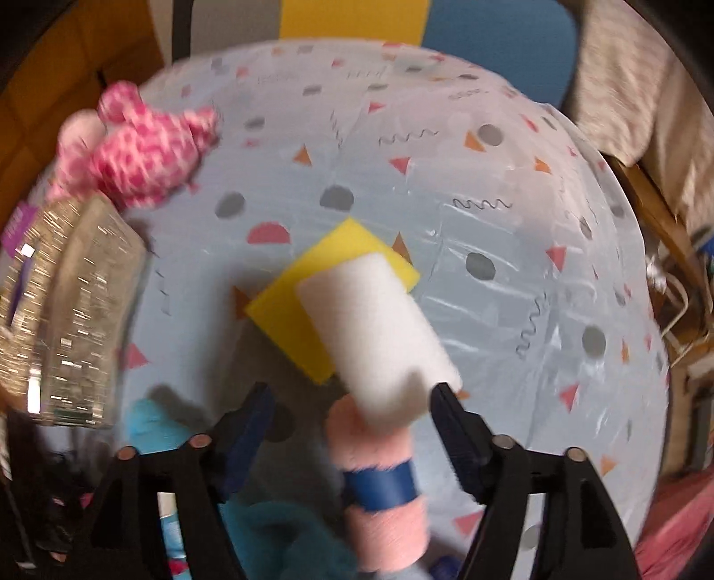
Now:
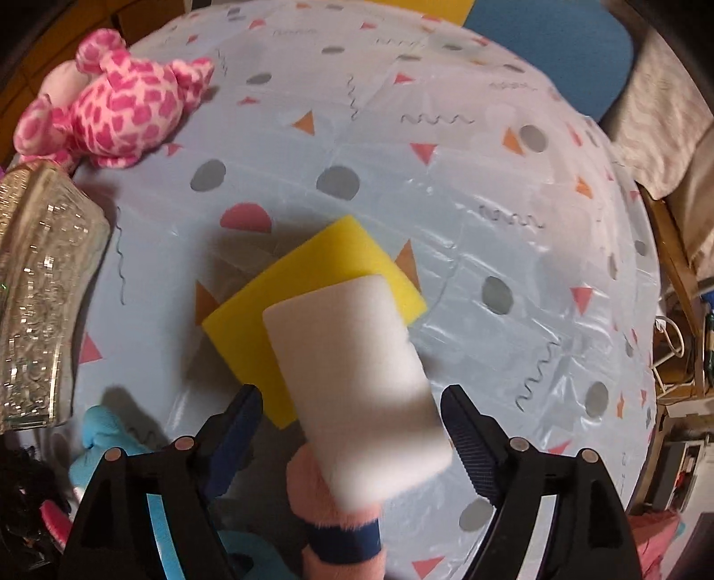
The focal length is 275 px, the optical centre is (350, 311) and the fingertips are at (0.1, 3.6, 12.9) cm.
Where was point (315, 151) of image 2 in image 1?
[314, 177]
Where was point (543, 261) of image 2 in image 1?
[516, 233]
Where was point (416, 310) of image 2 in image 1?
[412, 277]
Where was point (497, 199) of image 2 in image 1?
[467, 191]
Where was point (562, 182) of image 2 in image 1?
[522, 165]
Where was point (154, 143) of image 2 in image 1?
[178, 183]
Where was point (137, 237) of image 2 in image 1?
[174, 258]
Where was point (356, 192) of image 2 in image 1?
[352, 204]
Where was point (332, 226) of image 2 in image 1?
[338, 226]
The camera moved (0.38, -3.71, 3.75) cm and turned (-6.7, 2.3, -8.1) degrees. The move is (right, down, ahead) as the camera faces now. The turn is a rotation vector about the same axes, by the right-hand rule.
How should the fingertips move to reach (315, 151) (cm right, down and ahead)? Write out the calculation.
Match in image 1: (314, 177)
Lens distortion: too large to triangulate
Depth ≈ 18.7 cm
Right of the camera ≈ -2.7 cm
Down from the camera ≈ -12.6 cm
From the fingertips = (right, down, depth) - fingertips = (-2.7, -12.6, 18.7) - (0.1, 3.6, 12.9) = (-2.8, -16.2, 5.8) cm
Between the fingers? no
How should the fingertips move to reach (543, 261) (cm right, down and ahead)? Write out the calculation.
Match in image 1: (516, 233)
Lens distortion: large, but it has little effect on this depth
Without the rotation = (516, 233) rotated by (6.7, -2.3, 8.1) degrees = (518, 224)
Parallax in y = 224 - 261 = -37 px
Pixels from centre = 224 - 311 = -87 px
Depth = (focal length * move down - pixels from centre * move ahead) / parallax = (275 * (-3.71) - (-87) * 3.75) / (-37) = (-1020.25 - (-326.25)) / (-37) = -694 / (-37) = 18.8 cm
Right of the camera ≈ 16.3 cm
Down from the camera ≈ -4.3 cm
From the fingertips = (right, down, depth) - fingertips = (16.3, -4.3, 18.8) - (0.1, 3.6, 12.9) = (16.2, -7.9, 5.9) cm
Between the fingers? no
